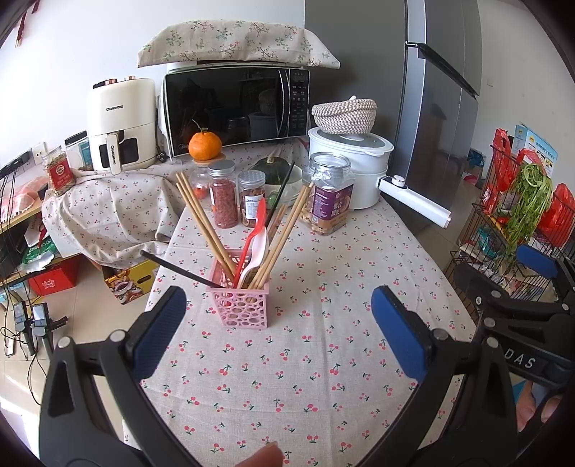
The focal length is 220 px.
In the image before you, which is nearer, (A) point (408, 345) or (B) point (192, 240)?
(A) point (408, 345)

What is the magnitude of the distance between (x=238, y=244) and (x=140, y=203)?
0.357m

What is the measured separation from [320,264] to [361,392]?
255 millimetres

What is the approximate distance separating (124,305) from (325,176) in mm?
785

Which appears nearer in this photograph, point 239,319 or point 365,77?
point 239,319

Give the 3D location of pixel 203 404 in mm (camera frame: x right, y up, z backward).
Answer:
(-95, -229, -202)

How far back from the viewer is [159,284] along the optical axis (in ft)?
1.183

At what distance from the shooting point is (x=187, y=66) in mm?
427

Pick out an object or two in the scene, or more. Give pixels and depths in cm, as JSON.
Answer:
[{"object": "cherry-print tablecloth", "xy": [288, 359], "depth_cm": 26.6}, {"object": "nut jar", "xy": [329, 194], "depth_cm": 42.5}, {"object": "holder stand spice jars", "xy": [225, 194], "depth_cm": 44.9}, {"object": "green squash", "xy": [273, 169], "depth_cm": 53.4}, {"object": "pink perforated holder", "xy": [240, 305], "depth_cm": 27.2}, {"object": "red spoon", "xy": [260, 217], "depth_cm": 26.7}]

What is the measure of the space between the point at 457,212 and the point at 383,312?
65.65 inches

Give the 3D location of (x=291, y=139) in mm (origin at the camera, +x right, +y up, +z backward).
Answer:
(51, 317, -768)

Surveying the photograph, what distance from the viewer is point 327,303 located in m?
0.347

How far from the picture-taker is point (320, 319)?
32.1cm

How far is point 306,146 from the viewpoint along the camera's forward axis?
0.824m

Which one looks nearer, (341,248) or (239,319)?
(239,319)

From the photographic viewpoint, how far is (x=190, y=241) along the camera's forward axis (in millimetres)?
456

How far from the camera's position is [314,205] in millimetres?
464

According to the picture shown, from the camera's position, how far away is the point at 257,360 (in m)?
0.265
